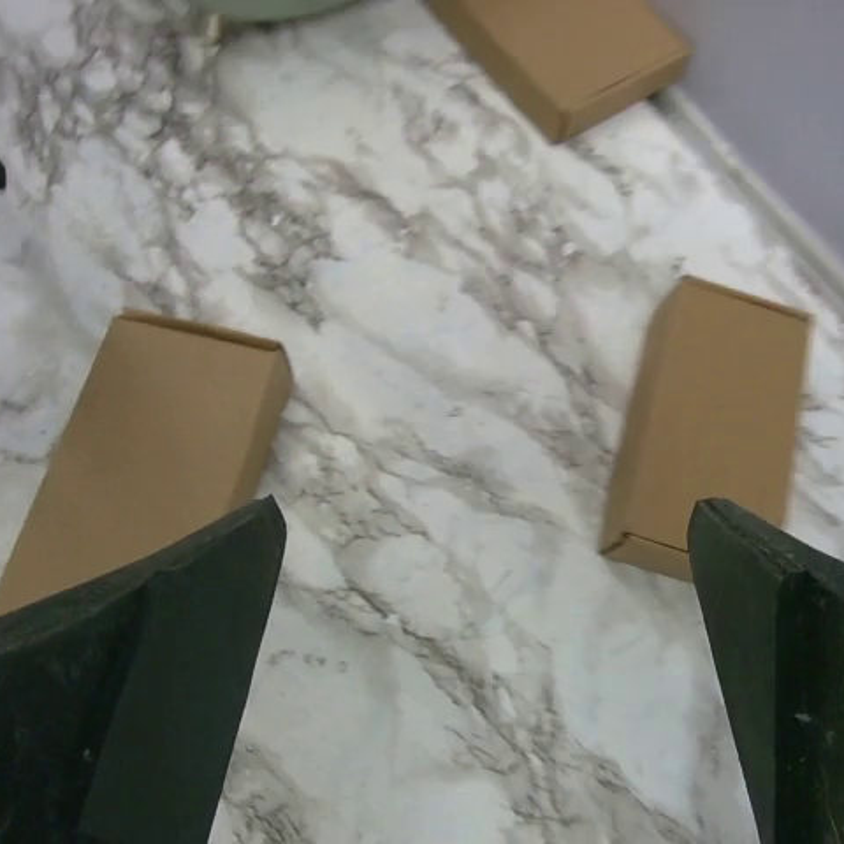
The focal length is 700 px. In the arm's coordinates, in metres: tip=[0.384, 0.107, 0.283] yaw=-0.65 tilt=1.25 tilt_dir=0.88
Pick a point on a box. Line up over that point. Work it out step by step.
Box: pixel (711, 431)
Going straight down, the gripper lands at: (434, 626)
Error right in the image ≈ 0.157 m
Error up in the image ≈ 0.106 m
Image right, in the arm's axes = (cos(yaw), sin(yaw)) = (cos(-0.65), sin(-0.65)) = (0.796, -0.605)
Image up, in the arm's axes = (-sin(yaw), cos(yaw)) = (0.605, 0.796)
Move = error right × image right + error up × image up = 0.157 × (0.796, -0.605) + 0.106 × (0.605, 0.796) = (0.189, -0.011) m
Target = tip + move = (0.384, 0.107) + (0.189, -0.011) = (0.573, 0.096) m
Distance to move = √(0.189² + (-0.011)²) = 0.189 m
Lined up to begin with (within 0.02 m)? 0.189 ≥ 0.02, so no
